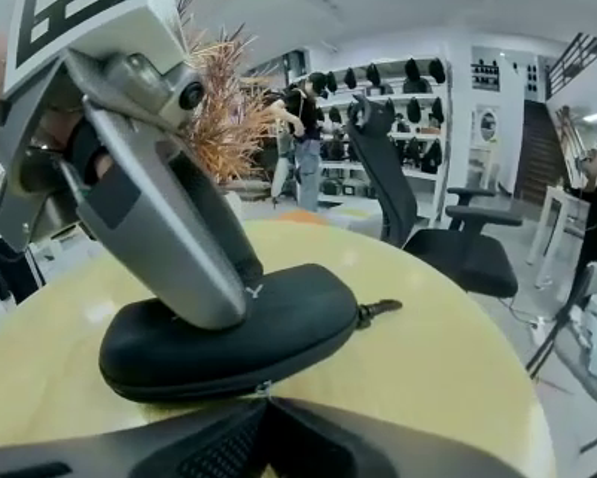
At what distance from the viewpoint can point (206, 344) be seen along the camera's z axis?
90 mm

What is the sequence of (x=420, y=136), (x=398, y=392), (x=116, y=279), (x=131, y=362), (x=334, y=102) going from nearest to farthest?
(x=131, y=362) → (x=398, y=392) → (x=116, y=279) → (x=420, y=136) → (x=334, y=102)

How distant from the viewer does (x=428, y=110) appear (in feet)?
7.034

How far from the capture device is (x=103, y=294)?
0.676 ft

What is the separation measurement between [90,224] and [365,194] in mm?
3281

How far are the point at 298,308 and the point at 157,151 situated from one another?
0.099 meters

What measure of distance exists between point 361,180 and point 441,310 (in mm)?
3168

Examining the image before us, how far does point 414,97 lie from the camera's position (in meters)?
2.130

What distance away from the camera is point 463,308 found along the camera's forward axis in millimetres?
174

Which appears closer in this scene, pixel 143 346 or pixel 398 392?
pixel 143 346

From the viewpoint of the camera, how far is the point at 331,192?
10.908ft

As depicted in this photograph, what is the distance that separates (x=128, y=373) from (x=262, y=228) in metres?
0.307

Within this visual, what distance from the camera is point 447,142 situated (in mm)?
2209

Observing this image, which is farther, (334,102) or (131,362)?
(334,102)

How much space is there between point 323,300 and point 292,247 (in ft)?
0.610

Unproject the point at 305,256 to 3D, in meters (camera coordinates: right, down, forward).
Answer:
(0.009, 0.021, 0.276)

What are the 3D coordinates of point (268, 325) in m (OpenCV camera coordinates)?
(-0.014, 0.041, 0.100)

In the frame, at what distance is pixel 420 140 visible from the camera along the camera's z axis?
7.508 ft

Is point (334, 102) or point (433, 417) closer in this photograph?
point (433, 417)

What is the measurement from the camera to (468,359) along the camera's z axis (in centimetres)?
12.4

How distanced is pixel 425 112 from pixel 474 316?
2.720 metres

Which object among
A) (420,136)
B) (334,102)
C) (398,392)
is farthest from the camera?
(334,102)

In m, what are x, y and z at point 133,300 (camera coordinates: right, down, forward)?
(-0.175, 0.059, 0.195)
